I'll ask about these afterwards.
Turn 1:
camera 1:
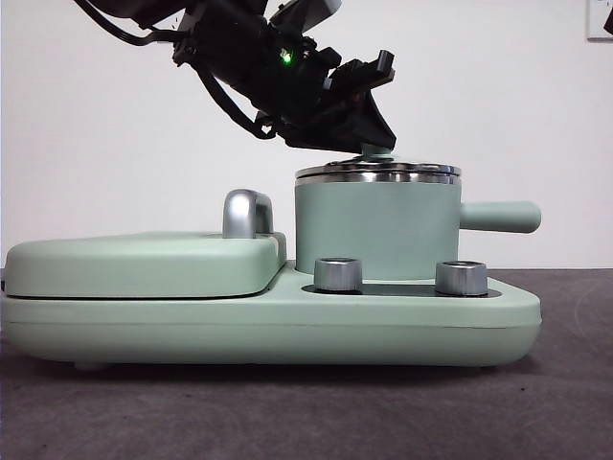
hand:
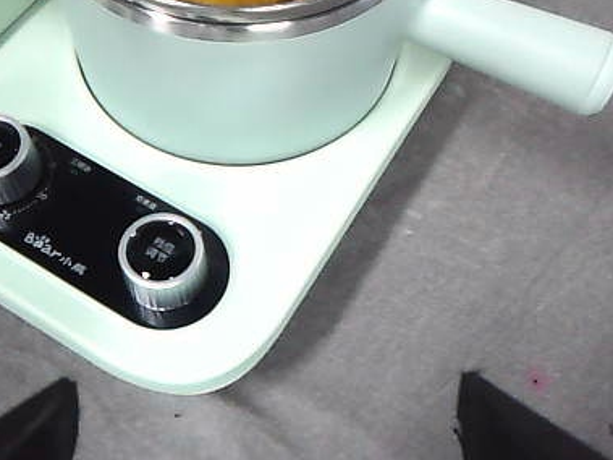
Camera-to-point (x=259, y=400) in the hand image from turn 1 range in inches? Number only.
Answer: 12.9
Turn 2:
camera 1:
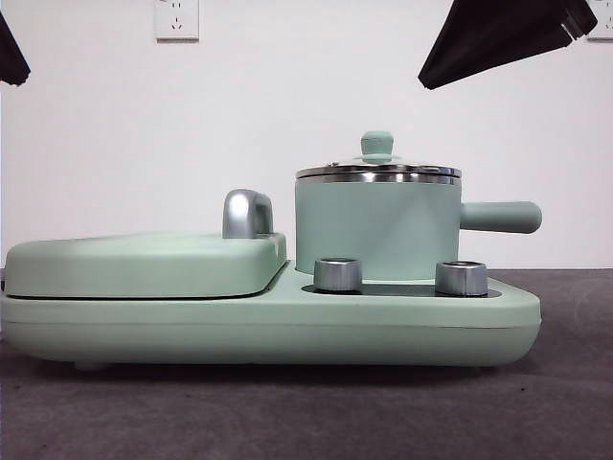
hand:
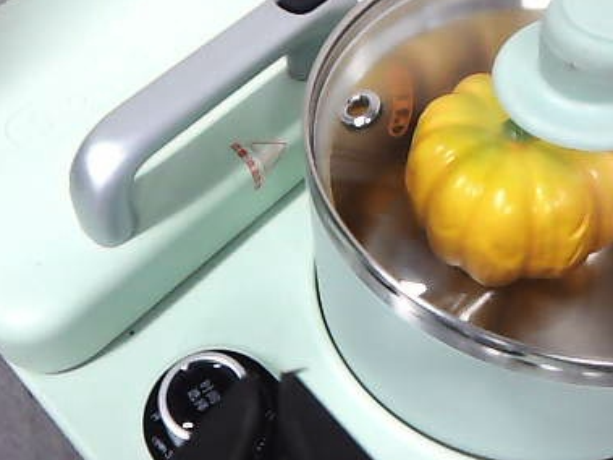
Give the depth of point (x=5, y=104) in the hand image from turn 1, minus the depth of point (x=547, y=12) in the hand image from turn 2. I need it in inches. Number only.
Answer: 5.2
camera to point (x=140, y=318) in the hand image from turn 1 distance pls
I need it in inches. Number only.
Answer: 11.0
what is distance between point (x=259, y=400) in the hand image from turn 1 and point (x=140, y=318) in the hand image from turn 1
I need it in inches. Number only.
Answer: 3.0
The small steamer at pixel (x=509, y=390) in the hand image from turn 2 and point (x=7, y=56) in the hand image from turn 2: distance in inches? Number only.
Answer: 10.2
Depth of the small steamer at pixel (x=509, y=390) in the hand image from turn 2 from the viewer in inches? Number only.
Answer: 7.9
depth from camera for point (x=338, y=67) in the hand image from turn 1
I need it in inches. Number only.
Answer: 10.9
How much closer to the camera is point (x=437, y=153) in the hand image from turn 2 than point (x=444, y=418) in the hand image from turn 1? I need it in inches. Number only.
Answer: 2.4
